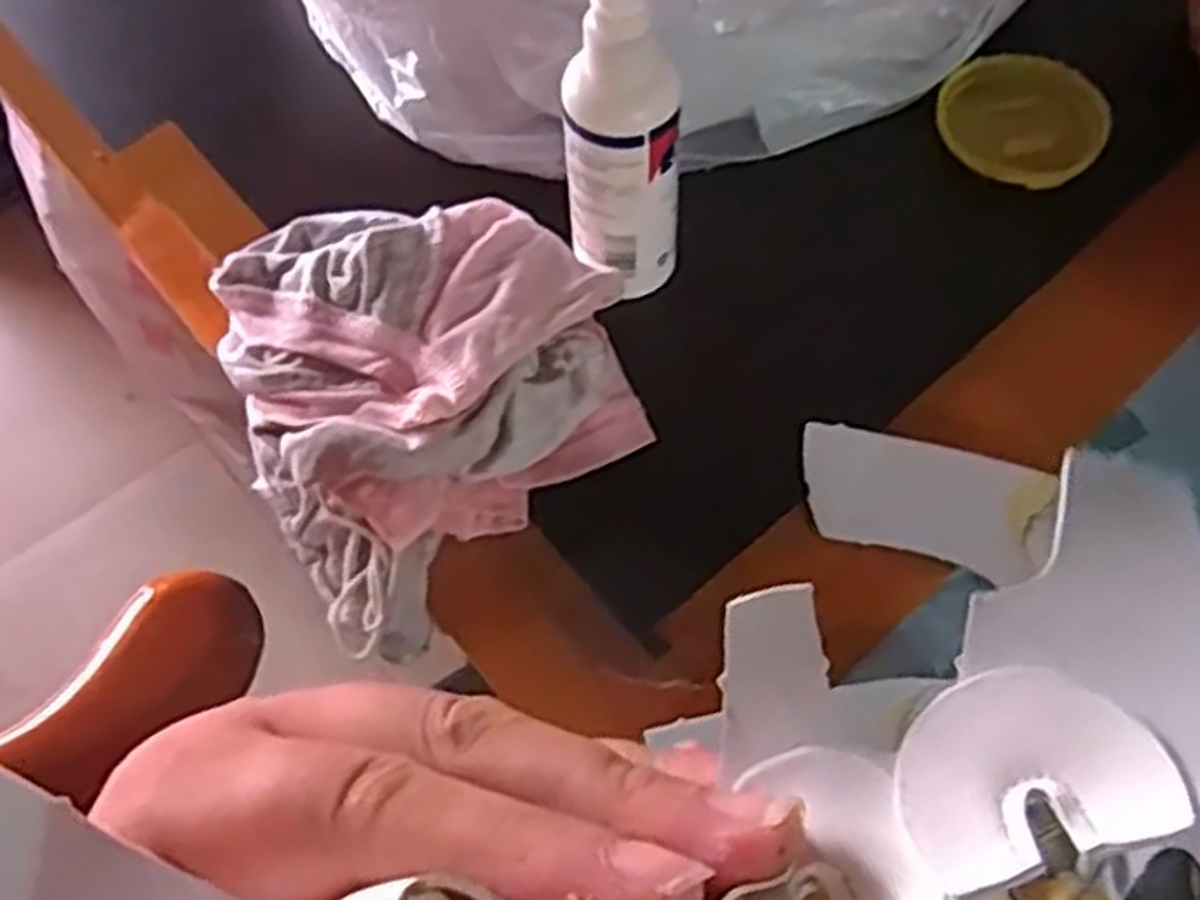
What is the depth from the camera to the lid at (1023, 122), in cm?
43.2
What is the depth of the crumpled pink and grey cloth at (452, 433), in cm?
35.9
